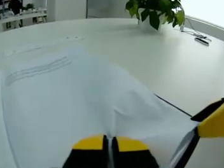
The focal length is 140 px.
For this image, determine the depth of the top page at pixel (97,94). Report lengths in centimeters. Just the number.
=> 17.8
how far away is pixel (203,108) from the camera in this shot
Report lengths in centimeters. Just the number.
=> 18.0
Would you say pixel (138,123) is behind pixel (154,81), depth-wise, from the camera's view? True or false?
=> False
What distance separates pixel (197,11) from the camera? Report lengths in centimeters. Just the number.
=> 163.3
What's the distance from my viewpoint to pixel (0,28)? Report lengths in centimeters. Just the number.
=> 138.3
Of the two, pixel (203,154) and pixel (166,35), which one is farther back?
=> pixel (166,35)
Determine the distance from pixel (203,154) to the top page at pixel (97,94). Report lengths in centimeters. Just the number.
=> 15.8
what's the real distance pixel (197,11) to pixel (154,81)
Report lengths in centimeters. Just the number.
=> 226.6
